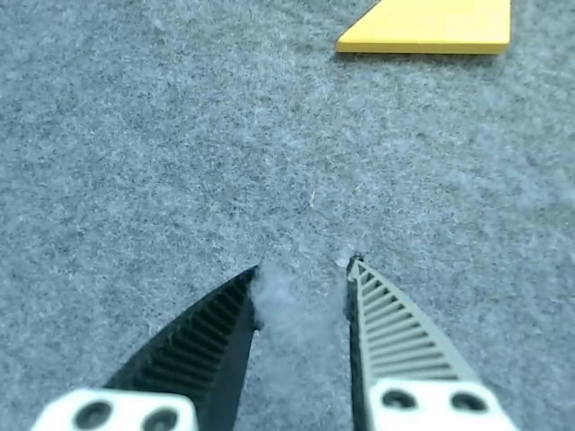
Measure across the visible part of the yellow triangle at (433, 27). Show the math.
Actual span ≈ 6.3 cm
Edges: (349, 27), (510, 27)
Span in the image = 510 − 349 = 161 px
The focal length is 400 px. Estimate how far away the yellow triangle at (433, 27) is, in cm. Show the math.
Depth = focal length × actual span ÷ span in the image = 400 × 6.3 ÷ 161 = 15.7 cm
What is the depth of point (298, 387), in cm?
16.3
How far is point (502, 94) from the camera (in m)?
0.166
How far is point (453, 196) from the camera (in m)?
0.164
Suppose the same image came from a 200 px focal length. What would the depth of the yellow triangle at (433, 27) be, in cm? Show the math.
Depth = focal length × actual span ÷ span in the image = 200 × 6.3 ÷ 161 = 7.8 cm
